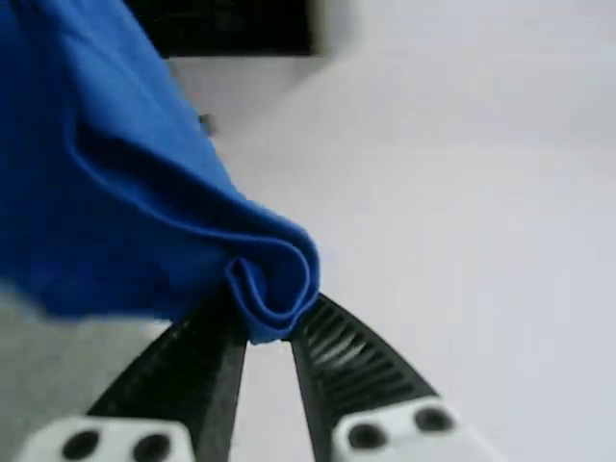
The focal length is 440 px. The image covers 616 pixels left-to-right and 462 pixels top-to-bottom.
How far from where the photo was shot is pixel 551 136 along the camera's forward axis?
0.92m

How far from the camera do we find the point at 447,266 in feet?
2.63

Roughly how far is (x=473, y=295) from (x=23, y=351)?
66.2 centimetres

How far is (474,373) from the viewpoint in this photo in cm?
63.1

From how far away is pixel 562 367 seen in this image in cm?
61.6

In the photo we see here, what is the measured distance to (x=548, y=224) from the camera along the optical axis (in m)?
0.80

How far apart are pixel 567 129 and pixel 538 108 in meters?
0.08

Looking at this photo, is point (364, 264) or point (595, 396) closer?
point (595, 396)

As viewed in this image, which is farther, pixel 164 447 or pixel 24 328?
pixel 24 328

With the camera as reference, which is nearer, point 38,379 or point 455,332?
point 38,379

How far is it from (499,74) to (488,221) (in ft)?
1.23

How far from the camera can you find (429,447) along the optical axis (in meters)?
0.07

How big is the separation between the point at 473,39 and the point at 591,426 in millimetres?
845

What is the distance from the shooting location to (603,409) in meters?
0.56

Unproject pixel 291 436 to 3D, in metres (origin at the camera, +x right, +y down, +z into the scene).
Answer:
(-0.016, 0.281, 0.588)

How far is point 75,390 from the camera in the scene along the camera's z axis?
1.027 feet

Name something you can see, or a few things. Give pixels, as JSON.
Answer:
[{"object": "blue shirt", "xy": [116, 192]}]

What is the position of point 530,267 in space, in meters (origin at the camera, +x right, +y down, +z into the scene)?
(0.392, 0.070, 0.757)
